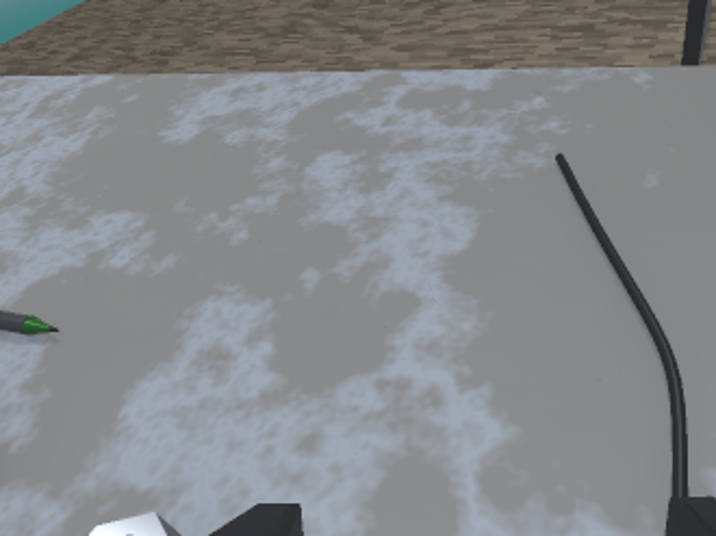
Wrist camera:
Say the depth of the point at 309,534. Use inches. Around 7.0 in
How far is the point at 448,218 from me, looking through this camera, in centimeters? Around 28.5 cm
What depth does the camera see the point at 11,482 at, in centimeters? Around 22.9 cm
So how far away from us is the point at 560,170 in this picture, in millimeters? Around 288 mm
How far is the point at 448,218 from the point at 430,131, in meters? Around 0.091 m
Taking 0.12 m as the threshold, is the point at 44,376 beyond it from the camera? Yes
